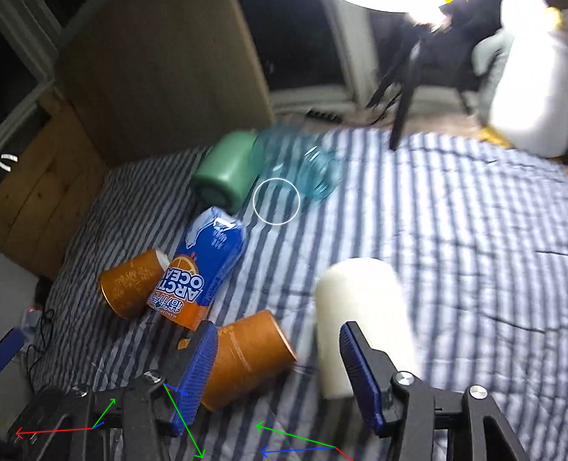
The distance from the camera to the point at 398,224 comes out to 27.6 centimeters.
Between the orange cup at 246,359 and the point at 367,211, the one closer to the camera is the orange cup at 246,359.
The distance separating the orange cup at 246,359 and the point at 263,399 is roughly 6.5 centimeters.
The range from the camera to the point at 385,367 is 7.3 centimeters.
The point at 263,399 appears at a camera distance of 21.3 centimeters.
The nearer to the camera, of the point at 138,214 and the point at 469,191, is the point at 469,191.
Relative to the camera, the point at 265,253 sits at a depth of 30.9 centimeters.
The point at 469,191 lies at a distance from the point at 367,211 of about 14.2 centimeters.
